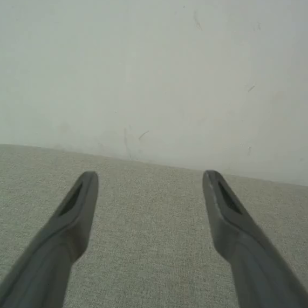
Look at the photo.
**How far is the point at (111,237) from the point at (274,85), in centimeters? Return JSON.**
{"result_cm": 39.6}

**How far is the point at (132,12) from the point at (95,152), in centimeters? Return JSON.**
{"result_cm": 30.7}

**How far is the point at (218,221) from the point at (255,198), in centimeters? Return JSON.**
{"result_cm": 31.1}

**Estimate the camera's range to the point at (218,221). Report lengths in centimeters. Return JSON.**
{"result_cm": 8.2}

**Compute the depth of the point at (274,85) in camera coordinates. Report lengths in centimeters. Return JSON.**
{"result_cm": 48.0}

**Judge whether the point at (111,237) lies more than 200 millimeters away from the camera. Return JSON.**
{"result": true}

